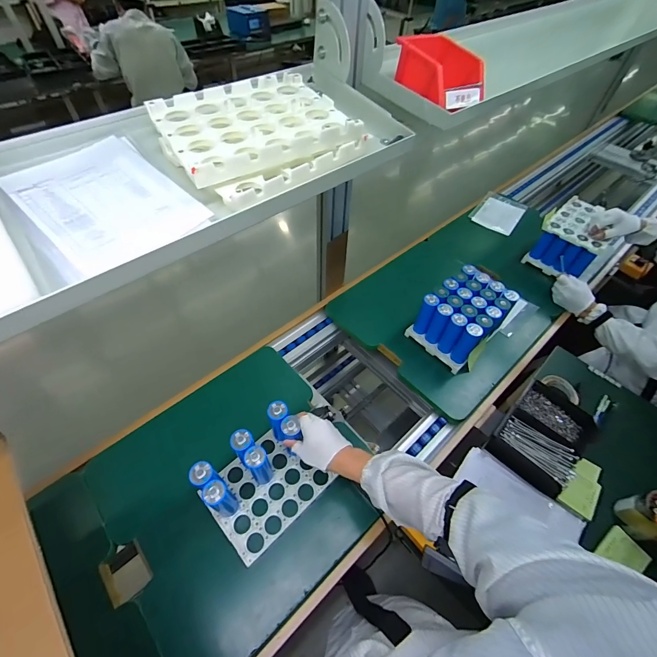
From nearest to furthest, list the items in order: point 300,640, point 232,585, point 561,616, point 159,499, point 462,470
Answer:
point 561,616 → point 232,585 → point 159,499 → point 462,470 → point 300,640

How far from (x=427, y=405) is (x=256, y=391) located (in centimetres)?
45.4

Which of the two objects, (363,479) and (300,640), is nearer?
(363,479)

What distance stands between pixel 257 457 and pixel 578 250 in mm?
1093

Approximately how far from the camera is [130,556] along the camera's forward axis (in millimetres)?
654

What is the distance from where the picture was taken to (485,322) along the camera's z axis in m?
0.823

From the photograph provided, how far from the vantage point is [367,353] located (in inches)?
43.02

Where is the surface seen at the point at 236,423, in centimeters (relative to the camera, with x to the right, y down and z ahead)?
(-23.5, 24.4, 86.7)

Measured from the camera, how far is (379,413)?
1382 millimetres

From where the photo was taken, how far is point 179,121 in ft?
1.476

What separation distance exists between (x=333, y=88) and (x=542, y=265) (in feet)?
3.053

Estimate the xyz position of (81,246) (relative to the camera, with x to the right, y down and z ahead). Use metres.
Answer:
(-0.266, -0.088, 0.363)

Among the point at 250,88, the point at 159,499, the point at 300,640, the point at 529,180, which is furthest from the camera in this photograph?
the point at 529,180

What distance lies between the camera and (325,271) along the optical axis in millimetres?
995

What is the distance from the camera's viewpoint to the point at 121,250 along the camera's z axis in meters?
0.361

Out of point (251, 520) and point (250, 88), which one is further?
point (251, 520)

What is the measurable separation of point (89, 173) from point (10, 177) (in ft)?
0.269

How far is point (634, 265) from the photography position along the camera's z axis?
120.4 centimetres

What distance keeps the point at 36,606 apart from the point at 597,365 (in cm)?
151.9

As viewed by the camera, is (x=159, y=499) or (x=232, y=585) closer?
(x=232, y=585)

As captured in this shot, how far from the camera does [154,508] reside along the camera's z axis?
71.5cm

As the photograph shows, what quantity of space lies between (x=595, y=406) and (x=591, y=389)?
0.044 metres

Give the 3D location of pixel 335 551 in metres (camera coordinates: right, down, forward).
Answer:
(0.014, 0.433, 0.656)
